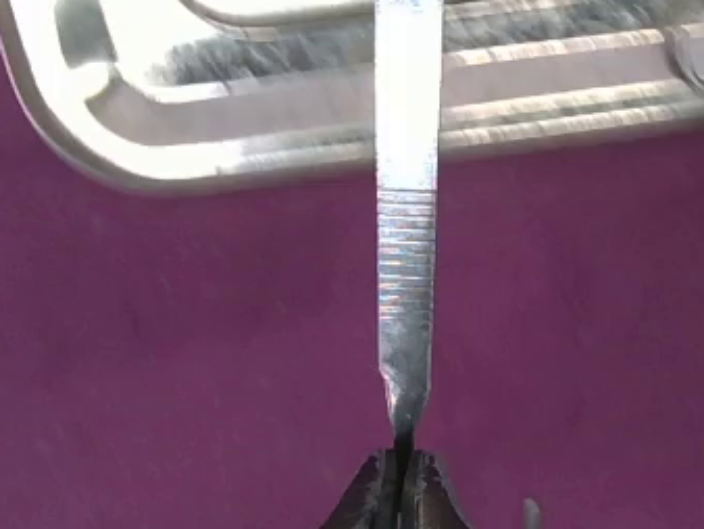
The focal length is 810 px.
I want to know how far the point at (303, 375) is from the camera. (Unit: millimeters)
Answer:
241 millimeters
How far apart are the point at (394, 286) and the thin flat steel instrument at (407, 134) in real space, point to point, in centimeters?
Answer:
2.5 centimeters
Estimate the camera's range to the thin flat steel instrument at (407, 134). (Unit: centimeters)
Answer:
12.6 centimeters
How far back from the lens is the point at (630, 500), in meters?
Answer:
0.247 meters
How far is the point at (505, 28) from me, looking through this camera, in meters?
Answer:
0.212 meters
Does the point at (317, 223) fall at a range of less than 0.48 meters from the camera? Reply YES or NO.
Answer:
YES
